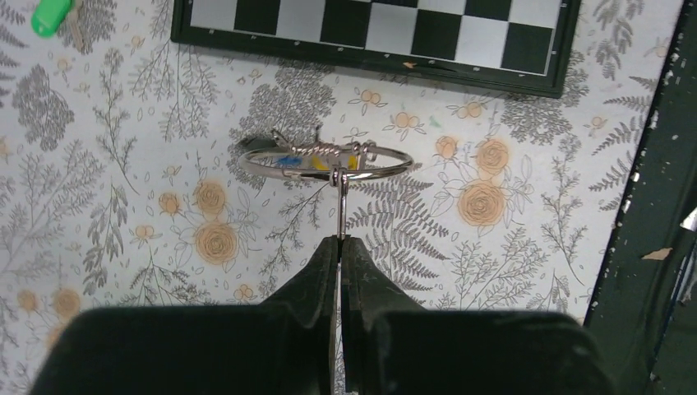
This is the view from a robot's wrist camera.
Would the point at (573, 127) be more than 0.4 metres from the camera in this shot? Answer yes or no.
No.
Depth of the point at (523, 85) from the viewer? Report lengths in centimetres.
27.4 centimetres.
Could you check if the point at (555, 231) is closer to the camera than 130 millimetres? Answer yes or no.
No.
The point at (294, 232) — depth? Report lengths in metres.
0.315 metres.
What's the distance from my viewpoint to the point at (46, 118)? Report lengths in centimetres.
31.9 centimetres.
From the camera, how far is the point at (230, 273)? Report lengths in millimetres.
321 millimetres.
